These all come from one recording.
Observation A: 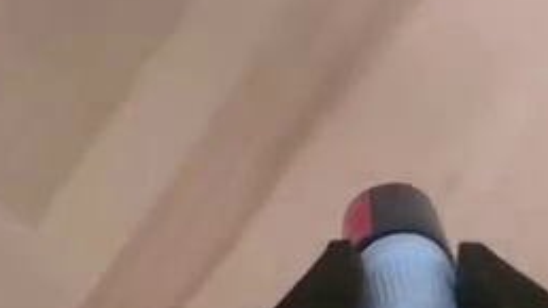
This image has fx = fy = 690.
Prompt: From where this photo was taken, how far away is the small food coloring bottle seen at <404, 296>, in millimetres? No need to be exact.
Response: 94 millimetres or so.

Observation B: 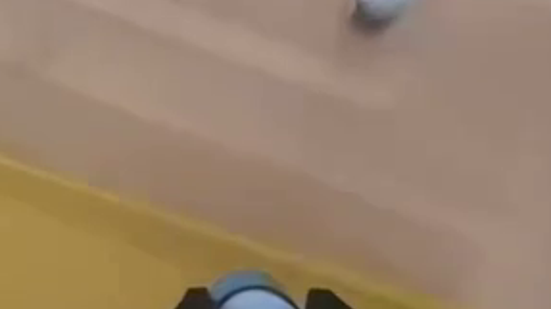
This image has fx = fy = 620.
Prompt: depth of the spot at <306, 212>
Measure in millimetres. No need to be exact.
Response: It's roughly 240 millimetres from the lens.

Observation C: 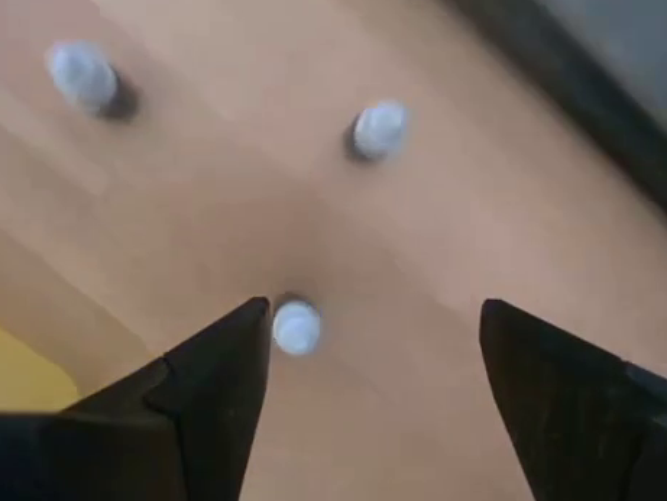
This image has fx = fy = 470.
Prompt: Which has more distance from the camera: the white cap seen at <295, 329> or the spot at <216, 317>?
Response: Looks like the spot at <216, 317>.

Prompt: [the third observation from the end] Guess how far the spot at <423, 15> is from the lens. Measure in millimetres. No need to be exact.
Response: 173 millimetres.

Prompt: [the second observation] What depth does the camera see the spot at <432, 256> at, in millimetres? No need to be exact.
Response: The depth is 241 millimetres.

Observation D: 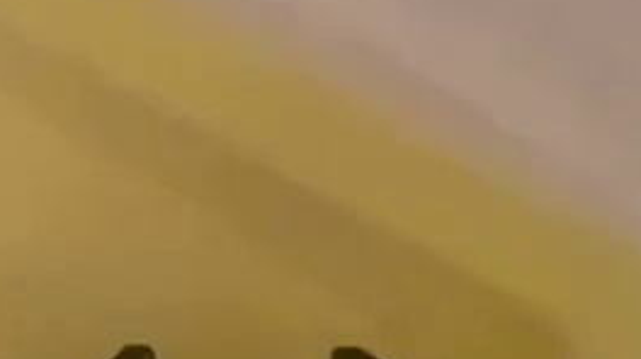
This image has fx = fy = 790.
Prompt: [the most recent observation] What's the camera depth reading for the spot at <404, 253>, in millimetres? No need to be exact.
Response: Close to 177 millimetres.

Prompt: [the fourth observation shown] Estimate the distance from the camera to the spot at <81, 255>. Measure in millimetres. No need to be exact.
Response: It's 164 millimetres away.

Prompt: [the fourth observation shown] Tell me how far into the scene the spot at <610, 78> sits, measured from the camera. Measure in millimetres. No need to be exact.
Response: That's 187 millimetres.

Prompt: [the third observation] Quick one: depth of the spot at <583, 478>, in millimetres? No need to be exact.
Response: Estimated at 71 millimetres.

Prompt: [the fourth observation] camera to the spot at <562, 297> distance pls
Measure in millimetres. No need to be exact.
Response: Its depth is about 183 millimetres.

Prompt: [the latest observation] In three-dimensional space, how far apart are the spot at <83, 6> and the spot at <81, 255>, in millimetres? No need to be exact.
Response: The distance is about 54 millimetres.

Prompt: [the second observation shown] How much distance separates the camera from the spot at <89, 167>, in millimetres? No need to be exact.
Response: Depth: 237 millimetres.

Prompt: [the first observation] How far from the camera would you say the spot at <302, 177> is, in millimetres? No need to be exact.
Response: I'd estimate 183 millimetres.

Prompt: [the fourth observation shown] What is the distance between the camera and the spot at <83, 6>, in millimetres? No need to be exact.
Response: Close to 166 millimetres.

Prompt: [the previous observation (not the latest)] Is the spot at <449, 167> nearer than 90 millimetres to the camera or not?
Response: Nope.

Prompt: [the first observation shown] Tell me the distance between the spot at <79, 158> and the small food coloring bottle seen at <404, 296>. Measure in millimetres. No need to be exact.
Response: About 114 millimetres apart.

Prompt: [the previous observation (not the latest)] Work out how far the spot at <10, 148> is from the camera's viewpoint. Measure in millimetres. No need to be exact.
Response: It's roughly 184 millimetres from the lens.

